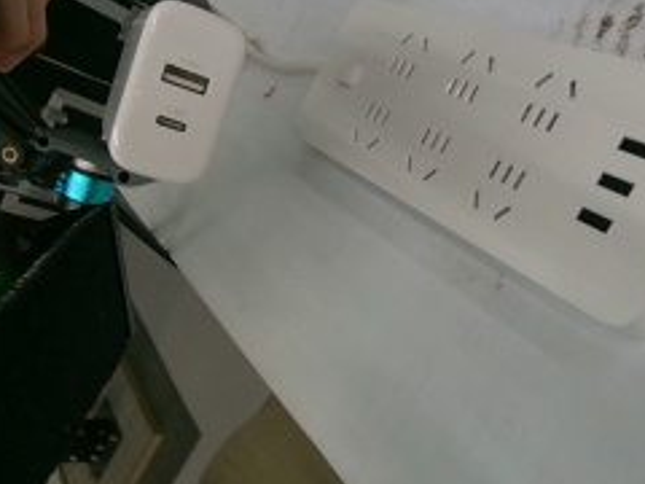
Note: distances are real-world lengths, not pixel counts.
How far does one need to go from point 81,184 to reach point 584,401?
0.191 meters

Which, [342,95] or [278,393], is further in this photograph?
[278,393]

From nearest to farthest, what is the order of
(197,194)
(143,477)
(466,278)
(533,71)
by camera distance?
(533,71), (466,278), (197,194), (143,477)

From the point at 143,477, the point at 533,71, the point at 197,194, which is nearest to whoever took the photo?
the point at 533,71

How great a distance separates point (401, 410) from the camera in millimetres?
270

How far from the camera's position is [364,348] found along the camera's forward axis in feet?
0.969

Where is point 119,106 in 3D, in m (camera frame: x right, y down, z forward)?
(-0.053, -0.036, 0.153)

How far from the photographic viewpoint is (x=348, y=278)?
315 millimetres

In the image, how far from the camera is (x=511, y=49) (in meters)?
0.240

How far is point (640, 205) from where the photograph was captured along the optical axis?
0.189 metres

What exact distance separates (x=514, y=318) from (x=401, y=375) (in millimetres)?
62

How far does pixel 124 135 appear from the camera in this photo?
6.12 inches

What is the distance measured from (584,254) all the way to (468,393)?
0.272 ft

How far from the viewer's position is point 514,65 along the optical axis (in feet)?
0.778

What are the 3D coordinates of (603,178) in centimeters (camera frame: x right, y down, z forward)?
(9.8, -2.2, 20.0)

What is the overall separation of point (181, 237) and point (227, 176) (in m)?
0.063

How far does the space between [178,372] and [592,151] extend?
4.887 ft

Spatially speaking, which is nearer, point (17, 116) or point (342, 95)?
point (17, 116)

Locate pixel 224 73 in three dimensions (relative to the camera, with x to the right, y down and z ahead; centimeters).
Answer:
(-2.7, -4.6, 15.9)

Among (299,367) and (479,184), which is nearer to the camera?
(479,184)

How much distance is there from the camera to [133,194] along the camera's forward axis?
0.526 metres

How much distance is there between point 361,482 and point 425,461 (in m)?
0.039

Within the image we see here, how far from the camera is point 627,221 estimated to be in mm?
190
